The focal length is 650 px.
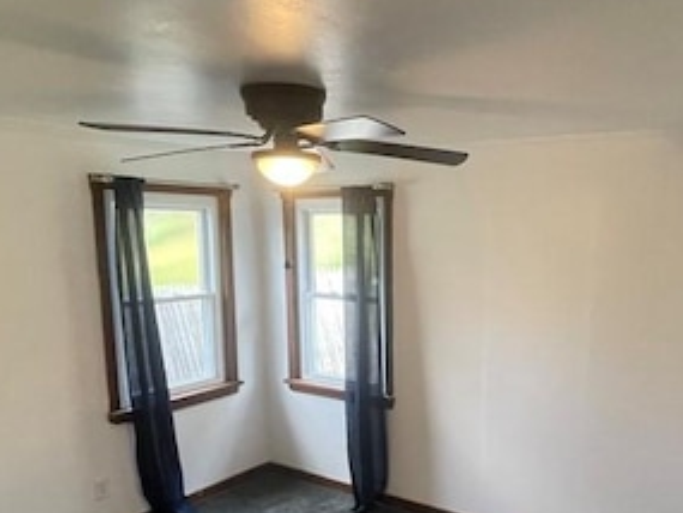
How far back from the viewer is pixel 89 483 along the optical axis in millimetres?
3671

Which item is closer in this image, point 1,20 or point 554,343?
point 1,20

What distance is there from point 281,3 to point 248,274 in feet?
10.4

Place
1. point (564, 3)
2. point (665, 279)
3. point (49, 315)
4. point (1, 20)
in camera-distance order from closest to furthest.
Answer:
point (564, 3)
point (1, 20)
point (665, 279)
point (49, 315)

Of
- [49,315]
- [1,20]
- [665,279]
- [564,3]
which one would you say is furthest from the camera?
[49,315]

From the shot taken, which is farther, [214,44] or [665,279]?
[665,279]

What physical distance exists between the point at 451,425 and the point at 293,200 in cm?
174

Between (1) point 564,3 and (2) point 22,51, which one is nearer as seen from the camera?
(1) point 564,3

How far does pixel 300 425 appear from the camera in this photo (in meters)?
4.46

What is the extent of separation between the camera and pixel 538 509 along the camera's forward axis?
329cm

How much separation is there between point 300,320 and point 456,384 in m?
1.25

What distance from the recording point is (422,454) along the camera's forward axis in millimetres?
3797

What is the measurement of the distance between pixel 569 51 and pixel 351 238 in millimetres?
2275

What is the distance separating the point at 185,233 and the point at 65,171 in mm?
818

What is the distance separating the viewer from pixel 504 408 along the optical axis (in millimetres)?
3428

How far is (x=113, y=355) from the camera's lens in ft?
12.3

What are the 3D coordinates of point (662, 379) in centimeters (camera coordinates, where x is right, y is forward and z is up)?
(153, 283, -58)

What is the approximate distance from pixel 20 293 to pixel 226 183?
1.36 metres

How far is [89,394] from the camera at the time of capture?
12.1 feet

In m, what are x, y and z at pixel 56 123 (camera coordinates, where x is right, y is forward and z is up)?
(-1.25, 3.37, 0.57)

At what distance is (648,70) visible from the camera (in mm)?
1798

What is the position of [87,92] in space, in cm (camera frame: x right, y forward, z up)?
(-82, 249, 53)

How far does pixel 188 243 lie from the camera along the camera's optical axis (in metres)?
4.26
